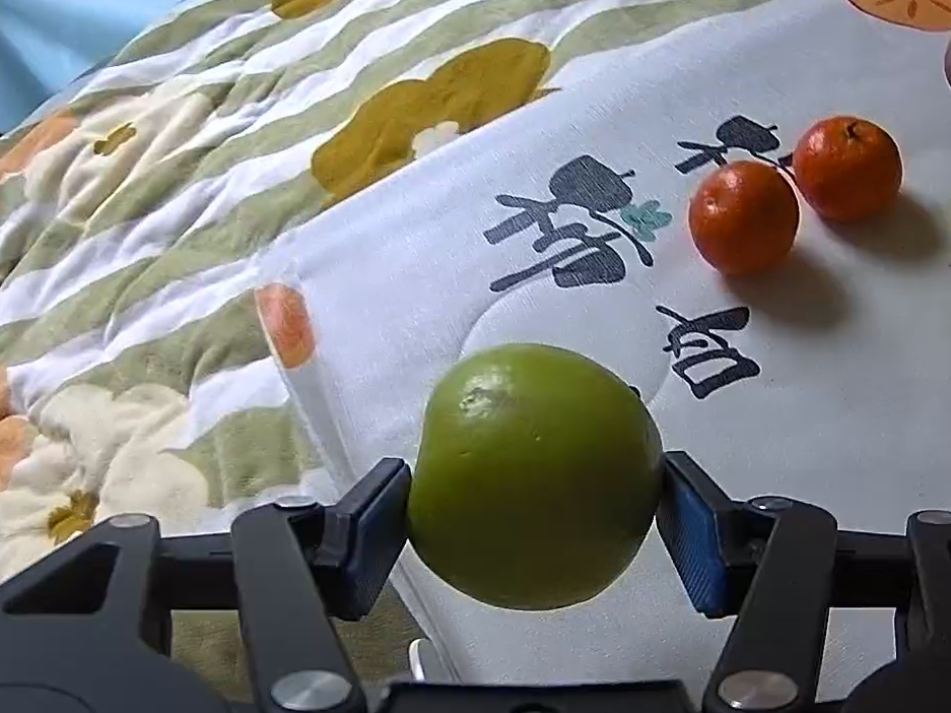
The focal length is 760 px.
[request] Is the width of the round green apple under 2.6 centimeters? Answer yes or no.
[reply] no
[request] Is the round green apple found to the left or right of the white cloth at x=853, y=371 in this wrist-cam image?
[reply] left
[request] Judging by depth from the camera, is the white cloth at x=853, y=371 farther or closer than the round green apple?
[reply] farther
